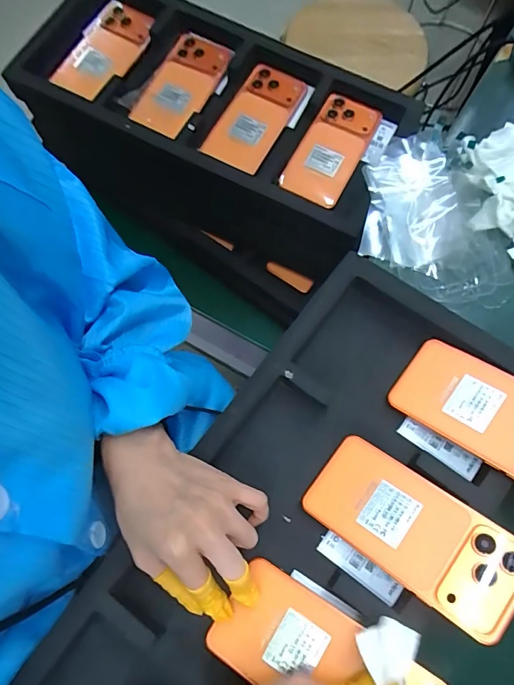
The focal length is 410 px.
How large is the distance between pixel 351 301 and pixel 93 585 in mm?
314

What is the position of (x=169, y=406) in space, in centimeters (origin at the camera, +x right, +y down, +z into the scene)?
(-6.4, 5.0, 30.6)

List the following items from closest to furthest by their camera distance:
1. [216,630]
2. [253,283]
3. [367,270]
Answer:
1. [216,630]
2. [367,270]
3. [253,283]

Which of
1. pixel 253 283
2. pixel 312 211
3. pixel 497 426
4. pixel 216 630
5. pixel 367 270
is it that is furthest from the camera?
pixel 253 283

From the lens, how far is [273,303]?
24.42 inches

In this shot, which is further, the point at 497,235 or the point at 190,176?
the point at 190,176

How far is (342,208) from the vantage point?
503 mm

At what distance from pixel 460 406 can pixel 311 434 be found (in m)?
0.125

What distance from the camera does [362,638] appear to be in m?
0.247

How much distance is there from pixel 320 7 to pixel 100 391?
96.5 centimetres

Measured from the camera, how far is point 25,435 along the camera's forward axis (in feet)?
0.751

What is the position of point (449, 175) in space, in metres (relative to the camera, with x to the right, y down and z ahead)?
(0.199, -0.165, 0.451)

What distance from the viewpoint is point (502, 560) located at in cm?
26.4

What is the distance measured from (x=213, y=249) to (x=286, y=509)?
419mm

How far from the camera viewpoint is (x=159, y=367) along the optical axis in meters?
0.321

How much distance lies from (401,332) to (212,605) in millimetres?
274

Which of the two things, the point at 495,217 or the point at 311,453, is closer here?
the point at 311,453

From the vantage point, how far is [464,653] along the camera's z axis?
281 mm

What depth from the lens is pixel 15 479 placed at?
0.223 meters

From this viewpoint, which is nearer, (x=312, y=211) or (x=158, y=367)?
(x=158, y=367)

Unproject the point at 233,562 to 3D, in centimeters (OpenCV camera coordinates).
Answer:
(-1.6, 15.0, 26.0)

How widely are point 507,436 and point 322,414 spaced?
0.145 meters

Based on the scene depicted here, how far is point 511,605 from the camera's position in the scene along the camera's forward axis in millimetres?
250
